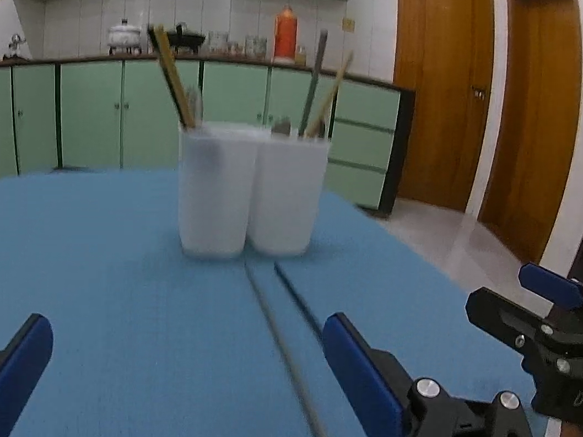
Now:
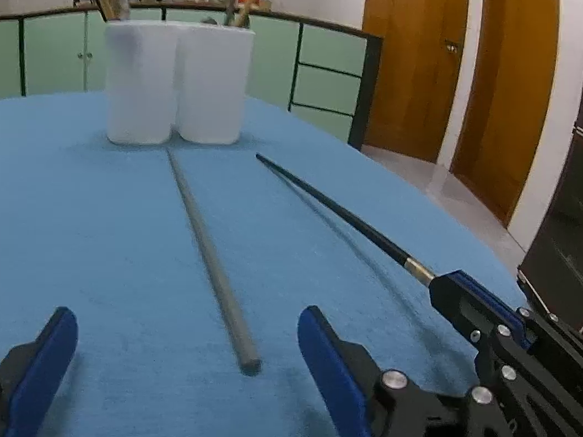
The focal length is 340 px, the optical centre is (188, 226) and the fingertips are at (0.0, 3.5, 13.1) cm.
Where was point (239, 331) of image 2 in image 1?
out of view
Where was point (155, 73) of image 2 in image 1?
[234, 188]
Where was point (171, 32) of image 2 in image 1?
[251, 148]
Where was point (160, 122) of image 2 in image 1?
[235, 233]
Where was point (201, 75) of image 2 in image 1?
[278, 189]
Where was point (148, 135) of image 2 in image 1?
[224, 246]
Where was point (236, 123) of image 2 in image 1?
[307, 232]
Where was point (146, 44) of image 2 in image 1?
[227, 160]
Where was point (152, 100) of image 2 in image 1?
[230, 213]
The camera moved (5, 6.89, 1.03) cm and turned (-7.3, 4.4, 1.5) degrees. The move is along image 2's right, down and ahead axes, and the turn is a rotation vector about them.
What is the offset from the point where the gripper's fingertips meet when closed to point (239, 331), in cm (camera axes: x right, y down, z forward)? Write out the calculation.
Match in image 1: out of view, so can't triangulate
Estimated depth ≈ 13.9 cm
Right of the camera ≈ 2.2 cm
Down from the camera ≈ 4.5 cm
From the fingertips = (right, down, depth) - fingertips = (2.2, 4.5, 13.9) - (0.0, 3.5, 13.1) = (2.2, 1.0, 0.8) cm
Is that point where the fingertips would close? maybe
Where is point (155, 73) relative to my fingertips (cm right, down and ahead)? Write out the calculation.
Match in image 1: (234, 188)
Lens distortion: too large to triangulate
Estimated depth ≈ 30.0 cm
Right of the camera ≈ -3.2 cm
Down from the camera ≈ -14.7 cm
From the fingertips = (right, down, depth) - fingertips = (-3.2, -14.7, 30.0) - (0.0, 3.5, 13.1) = (-3.2, -18.2, 16.9) cm
Is that point where the fingertips would close? no
